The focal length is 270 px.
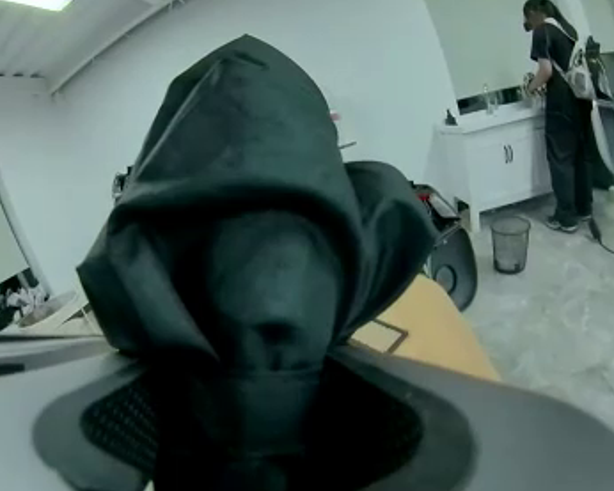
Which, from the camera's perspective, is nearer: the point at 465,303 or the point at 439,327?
the point at 439,327

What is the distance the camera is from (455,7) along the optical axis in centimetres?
167.8

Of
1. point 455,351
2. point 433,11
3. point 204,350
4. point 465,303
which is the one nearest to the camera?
point 204,350

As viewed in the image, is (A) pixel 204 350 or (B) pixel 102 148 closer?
(A) pixel 204 350

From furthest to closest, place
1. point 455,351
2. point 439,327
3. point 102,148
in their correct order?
point 102,148 > point 439,327 > point 455,351

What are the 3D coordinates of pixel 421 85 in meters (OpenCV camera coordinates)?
(0.961, -1.246, 1.913)

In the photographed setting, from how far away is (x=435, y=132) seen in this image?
2.04m

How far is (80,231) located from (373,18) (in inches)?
141.44

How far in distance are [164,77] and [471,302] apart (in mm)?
2879

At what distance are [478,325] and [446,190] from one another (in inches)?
54.55

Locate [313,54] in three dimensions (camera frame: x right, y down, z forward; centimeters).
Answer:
(10.0, -152.1, 185.5)

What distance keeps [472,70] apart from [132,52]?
310.9 cm

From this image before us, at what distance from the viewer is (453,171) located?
77.85 inches

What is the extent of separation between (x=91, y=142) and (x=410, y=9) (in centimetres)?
336.1

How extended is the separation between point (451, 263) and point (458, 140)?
37.77 inches

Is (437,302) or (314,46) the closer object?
(437,302)

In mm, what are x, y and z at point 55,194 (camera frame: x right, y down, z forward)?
(-2670, -514, 2085)

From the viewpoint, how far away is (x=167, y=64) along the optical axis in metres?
1.90

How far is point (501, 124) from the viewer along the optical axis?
1.57 metres

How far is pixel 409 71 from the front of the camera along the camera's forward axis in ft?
6.15

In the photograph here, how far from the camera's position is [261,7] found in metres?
1.71

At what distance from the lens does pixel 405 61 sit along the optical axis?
6.052 ft

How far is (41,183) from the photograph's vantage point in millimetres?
1926
